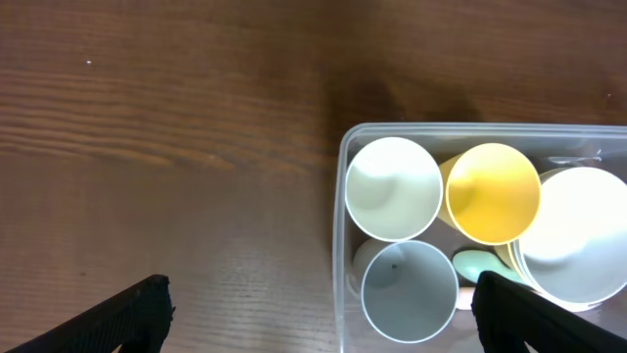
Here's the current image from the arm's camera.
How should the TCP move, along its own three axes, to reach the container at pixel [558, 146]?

Go 0.218 metres to the right, 0.028 metres down and 0.195 metres forward.

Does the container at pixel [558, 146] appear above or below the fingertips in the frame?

The container at pixel [558, 146] appears above the fingertips in the frame.

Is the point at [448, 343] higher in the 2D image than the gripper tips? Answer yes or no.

No.

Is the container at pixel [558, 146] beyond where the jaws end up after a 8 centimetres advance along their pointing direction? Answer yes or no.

Yes.

